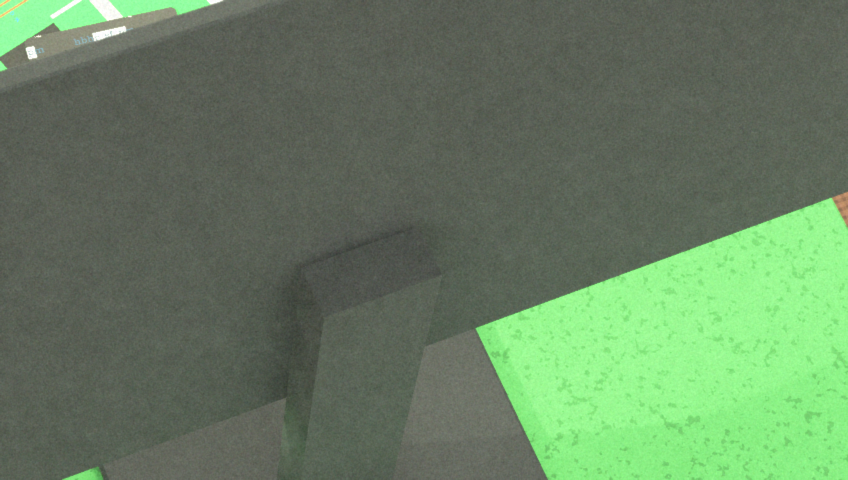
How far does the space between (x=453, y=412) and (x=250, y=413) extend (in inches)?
4.33

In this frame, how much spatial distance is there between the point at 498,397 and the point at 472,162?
31.7cm

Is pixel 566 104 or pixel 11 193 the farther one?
pixel 566 104

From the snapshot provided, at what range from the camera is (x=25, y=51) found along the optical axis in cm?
128.2

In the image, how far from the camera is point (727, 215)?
3.824ft

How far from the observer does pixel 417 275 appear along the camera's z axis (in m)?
0.998

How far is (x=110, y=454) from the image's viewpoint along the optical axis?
1.098 metres

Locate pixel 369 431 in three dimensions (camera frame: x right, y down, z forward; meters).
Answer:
(-0.027, 0.094, 1.141)

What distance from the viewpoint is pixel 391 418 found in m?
1.138

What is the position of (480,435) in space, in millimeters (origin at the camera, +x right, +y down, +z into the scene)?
(31, 106, 1259)

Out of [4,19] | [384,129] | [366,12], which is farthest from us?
[4,19]

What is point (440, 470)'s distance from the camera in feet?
4.095

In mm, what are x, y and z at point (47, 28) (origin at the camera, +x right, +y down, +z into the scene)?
(-208, -117, 1290)

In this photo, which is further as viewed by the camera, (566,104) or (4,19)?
(4,19)

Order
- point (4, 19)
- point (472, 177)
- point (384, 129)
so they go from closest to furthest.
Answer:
point (384, 129)
point (472, 177)
point (4, 19)

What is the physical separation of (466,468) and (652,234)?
18.7 centimetres

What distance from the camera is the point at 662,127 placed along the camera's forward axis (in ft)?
3.378

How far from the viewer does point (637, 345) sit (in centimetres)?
130.3

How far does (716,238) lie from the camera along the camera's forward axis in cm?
118.9

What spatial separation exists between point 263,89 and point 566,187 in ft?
0.782

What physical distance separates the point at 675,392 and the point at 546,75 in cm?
40.1

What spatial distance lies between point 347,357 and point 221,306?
0.230 feet

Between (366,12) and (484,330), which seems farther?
(484,330)
